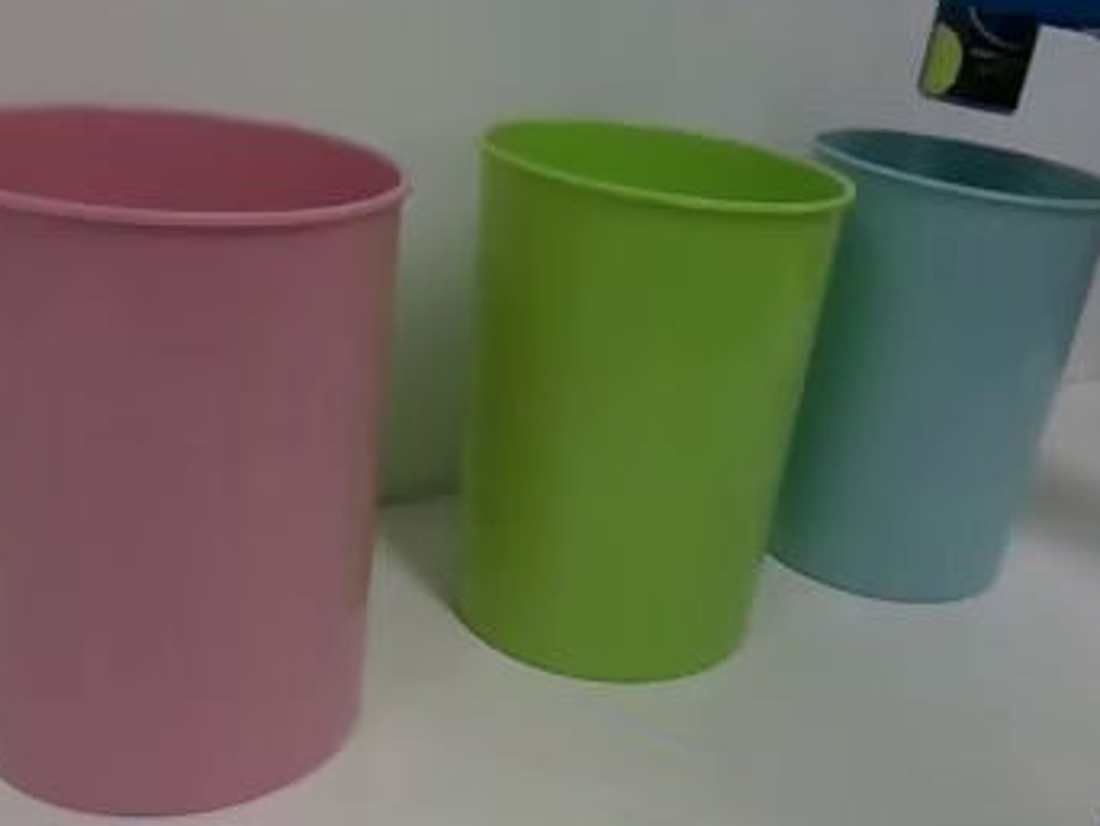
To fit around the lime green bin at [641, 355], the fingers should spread 13 centimetres.
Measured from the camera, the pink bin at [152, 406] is 36 centimetres away.
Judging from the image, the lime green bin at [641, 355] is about 25 centimetres long.
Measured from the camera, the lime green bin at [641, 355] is 47 centimetres away.
